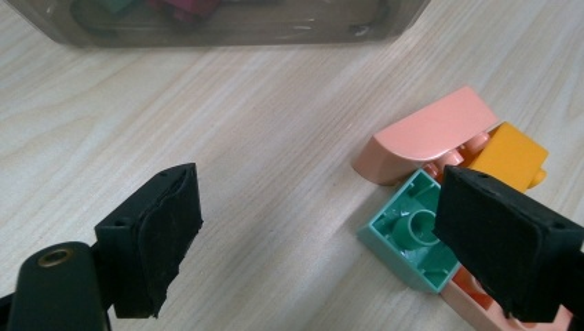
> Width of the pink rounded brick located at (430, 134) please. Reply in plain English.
Probably around 2.4 centimeters.
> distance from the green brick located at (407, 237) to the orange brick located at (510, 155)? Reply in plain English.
About 4.9 centimeters, straight-line.
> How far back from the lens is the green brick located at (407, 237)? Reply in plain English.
11.0 centimeters from the camera.
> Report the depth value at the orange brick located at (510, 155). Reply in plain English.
About 10.9 centimeters.
